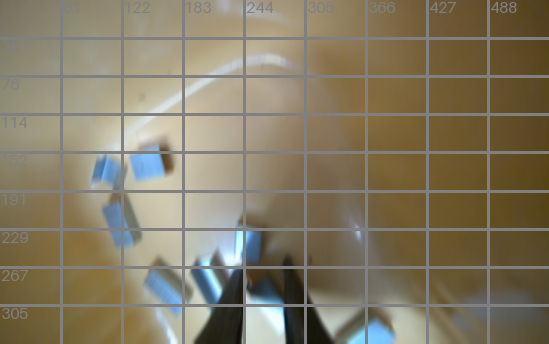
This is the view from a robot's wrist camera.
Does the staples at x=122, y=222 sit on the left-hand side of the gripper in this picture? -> Yes
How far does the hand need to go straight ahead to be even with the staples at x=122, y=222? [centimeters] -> 1.9 centimetres
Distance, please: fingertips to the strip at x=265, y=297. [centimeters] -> 0.8 centimetres
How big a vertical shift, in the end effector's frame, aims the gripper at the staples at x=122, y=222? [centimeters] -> Up 1.6 centimetres
